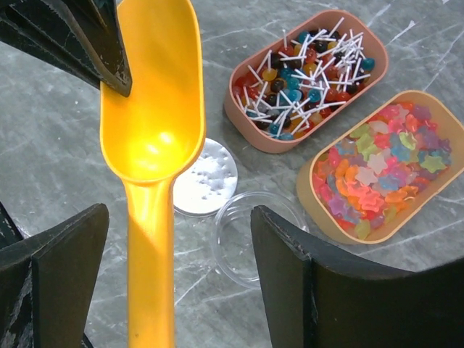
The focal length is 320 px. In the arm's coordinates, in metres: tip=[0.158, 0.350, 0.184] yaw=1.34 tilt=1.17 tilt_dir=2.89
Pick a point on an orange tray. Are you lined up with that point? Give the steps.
Orange tray: at (451, 130)
Spot straight below the gripper: (178, 216)
Offset right in the picture ≈ 0.298 m
Offset up in the picture ≈ 0.119 m
Picture right, in the arm's axes = (cos(yaw), sin(yaw)) = (cos(1.34), sin(1.34)) = (0.229, 0.973)
Picture up, in the arm's axes = (-sin(yaw), cos(yaw)) = (-0.973, 0.229)
Move = offset right × picture right + offset up × picture up = 0.298 × (0.229, 0.973) + 0.119 × (-0.973, 0.229) = (-0.048, 0.317) m
New position = tip + move = (0.158, 0.350) + (-0.048, 0.317) = (0.110, 0.667) m
Length of the move = √((-0.048)² + 0.317²) = 0.321 m
Lined up (within 0.02 m)? 0.321 ≥ 0.02, so no
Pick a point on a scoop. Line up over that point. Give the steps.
Scoop: at (152, 121)
Spot straight below the gripper: (178, 216)
Offset right in the picture ≈ -0.018 m
Offset up in the picture ≈ 0.063 m
Picture right, in the arm's axes = (cos(yaw), sin(yaw)) = (cos(1.34), sin(1.34)) = (0.229, 0.973)
Picture up, in the arm's axes = (-sin(yaw), cos(yaw)) = (-0.973, 0.229)
Move = offset right × picture right + offset up × picture up = -0.018 × (0.229, 0.973) + 0.063 × (-0.973, 0.229) = (-0.065, -0.003) m
New position = tip + move = (0.158, 0.350) + (-0.065, -0.003) = (0.093, 0.347) m
Length of the move = √((-0.065)² + (-0.003)²) = 0.065 m
Lined up before the move (within 0.02 m)? 0.065 ≥ 0.02, so no
